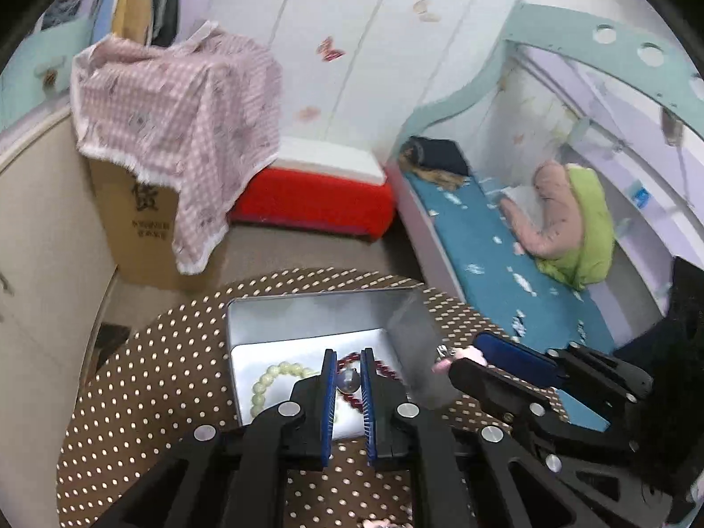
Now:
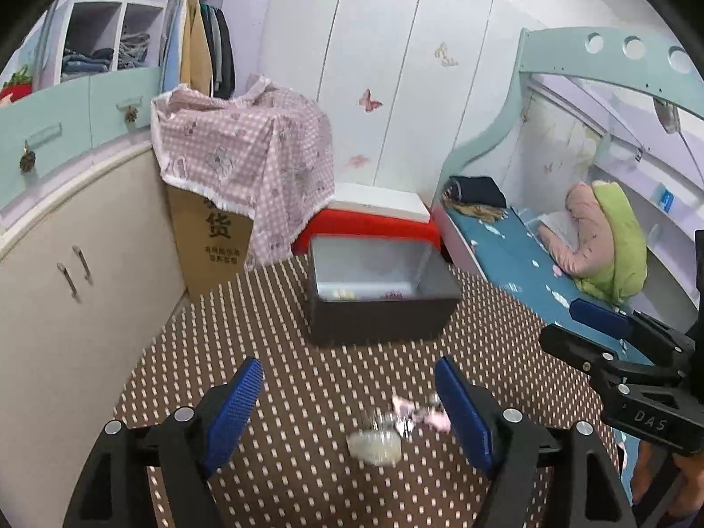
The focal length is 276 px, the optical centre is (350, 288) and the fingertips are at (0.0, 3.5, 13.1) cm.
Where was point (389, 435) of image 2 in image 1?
out of view
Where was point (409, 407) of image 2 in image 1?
[383, 526]
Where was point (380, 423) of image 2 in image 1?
out of view
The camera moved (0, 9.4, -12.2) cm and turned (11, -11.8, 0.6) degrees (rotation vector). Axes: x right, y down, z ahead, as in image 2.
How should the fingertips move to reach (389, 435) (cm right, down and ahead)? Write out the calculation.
In image 1: out of view, so can't triangulate
Depth by eye: about 19.7 cm
Right of the camera: about 3.1 cm
Down from the camera: about 11.8 cm
Offset = (right, down, depth) - fingertips = (3.1, 11.8, 19.7) - (0.0, 3.5, 13.1) = (3.1, 8.3, 6.6) cm
Between the fingers? no
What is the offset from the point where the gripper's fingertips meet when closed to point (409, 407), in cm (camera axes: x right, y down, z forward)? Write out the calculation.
In image 1: (383, 526)
Lens distortion: too large to triangulate
Depth by eye: about 22.3 cm
Right of the camera: about 5.3 cm
Down from the camera: about 10.5 cm
Offset = (right, down, depth) - fingertips = (5.3, 10.5, 22.3) - (0.0, 3.5, 13.1) = (5.3, 7.0, 9.2) cm
Between the fingers? no
